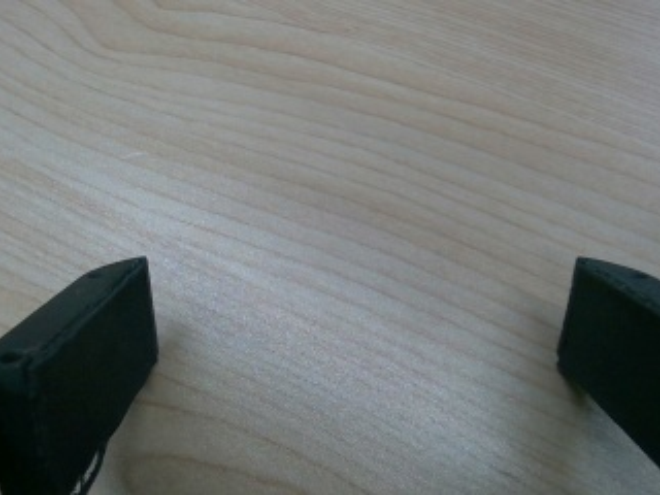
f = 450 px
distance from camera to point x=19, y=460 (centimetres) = 5.6
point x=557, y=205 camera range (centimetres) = 11.9
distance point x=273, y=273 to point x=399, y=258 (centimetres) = 3.1
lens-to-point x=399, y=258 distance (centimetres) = 11.1
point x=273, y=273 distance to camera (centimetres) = 10.9
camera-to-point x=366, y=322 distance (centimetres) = 10.4
